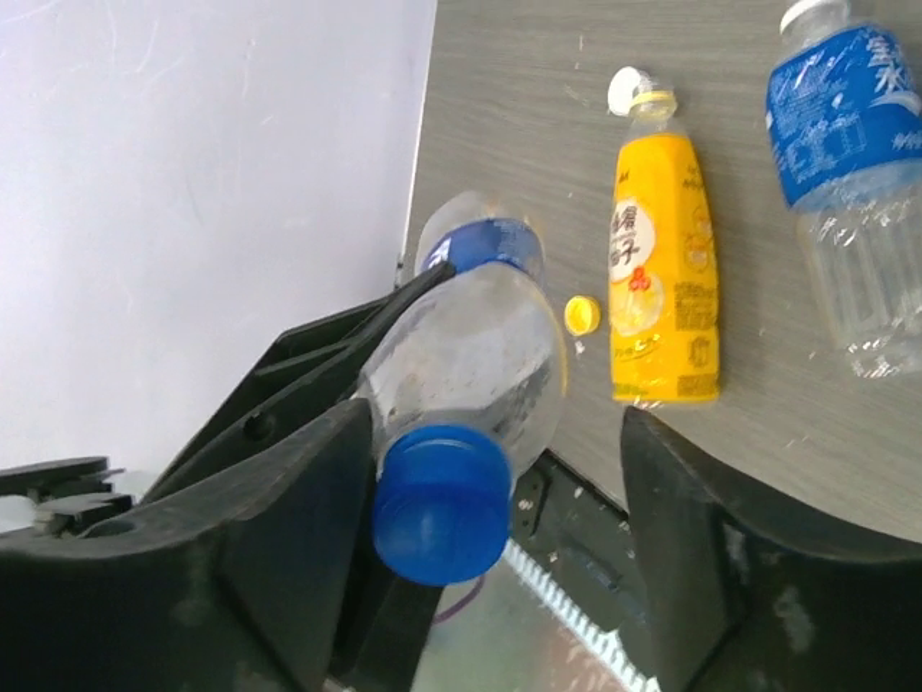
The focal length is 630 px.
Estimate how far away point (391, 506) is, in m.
0.127
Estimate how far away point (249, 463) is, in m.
0.103
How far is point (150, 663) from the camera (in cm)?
6.3
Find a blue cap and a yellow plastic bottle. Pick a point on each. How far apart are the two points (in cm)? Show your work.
Blue cap: at (444, 483), depth: about 12.6 cm
Yellow plastic bottle: at (660, 248), depth: about 38.6 cm
Gap across the image: about 14.0 cm
Depth gap = 38.6 - 12.6 = 26.0 cm
Straight-line distance = sqrt(gap across the image^2 + depth gap^2) = sqrt(14.0^2 + 26.0^2) = 29.5 cm
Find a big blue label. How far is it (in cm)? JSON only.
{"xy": [843, 118], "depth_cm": 28.7}
